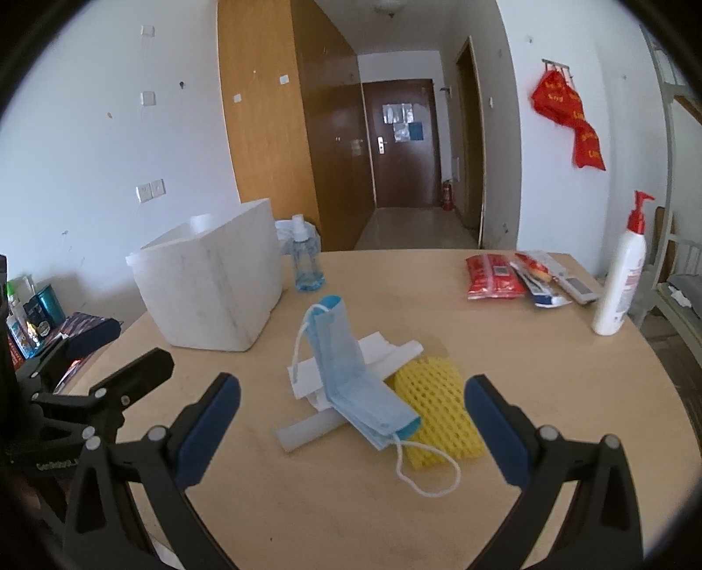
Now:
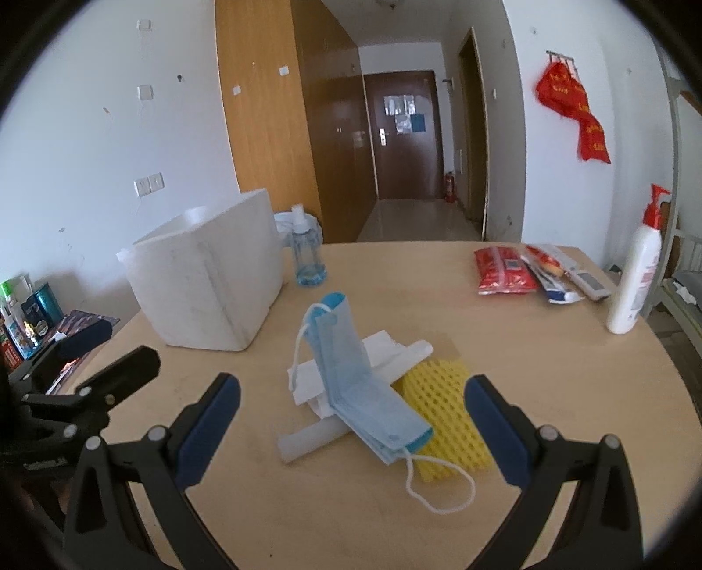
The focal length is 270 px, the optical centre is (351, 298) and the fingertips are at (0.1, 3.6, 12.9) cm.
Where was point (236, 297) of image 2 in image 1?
[239, 300]
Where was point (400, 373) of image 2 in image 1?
[392, 370]
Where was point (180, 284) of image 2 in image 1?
[188, 288]
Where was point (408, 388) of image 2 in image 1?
[399, 383]
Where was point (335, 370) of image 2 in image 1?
[332, 366]
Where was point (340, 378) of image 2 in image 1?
[336, 374]
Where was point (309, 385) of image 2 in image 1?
[307, 382]
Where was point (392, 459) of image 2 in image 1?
[383, 445]
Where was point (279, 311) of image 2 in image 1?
[279, 315]
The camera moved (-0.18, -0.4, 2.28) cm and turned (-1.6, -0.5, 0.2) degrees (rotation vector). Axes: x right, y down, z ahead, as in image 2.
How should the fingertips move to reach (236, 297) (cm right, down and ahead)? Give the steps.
Match in image 1: (239, 300)
Lens distortion: small
With the camera's turn undone = (239, 300) rotated by (1.6, 0.5, -0.2) degrees = (242, 293)
Parallax in x = 242 - 236 = 6 px, too small to triangulate
Depth by eye ≈ 28.7 cm
Right of the camera ≈ -13.1 cm
Down from the camera ≈ -0.2 cm
From the fingertips = (right, down, depth) - fingertips = (-13.1, -0.2, 28.7) - (0.1, 3.6, 12.9) = (-13.2, -3.8, 15.8) cm
Between the fingers? no
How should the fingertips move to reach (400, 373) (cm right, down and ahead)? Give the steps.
Match in image 1: (392, 370)
Lens distortion: small
With the camera's turn undone = (392, 370) rotated by (1.6, 0.5, -0.2) degrees = (394, 362)
Parallax in y = 362 - 373 = -11 px
Pixels from centre = 362 - 298 = 64 px
Depth = (focal length × move down - pixels from centre × move ahead) / parallax = (270 × (-0.4) - 64 × 2.28) / (-11) = (-108 - 145.92) / (-11) = -253.92 / (-11) = 23.1 cm
Right of the camera ≈ 4.3 cm
Down from the camera ≈ 6.7 cm
From the fingertips = (right, down, depth) - fingertips = (4.3, 6.7, 23.1) - (0.1, 3.6, 12.9) = (4.2, 3.1, 10.2) cm
Between the fingers? no
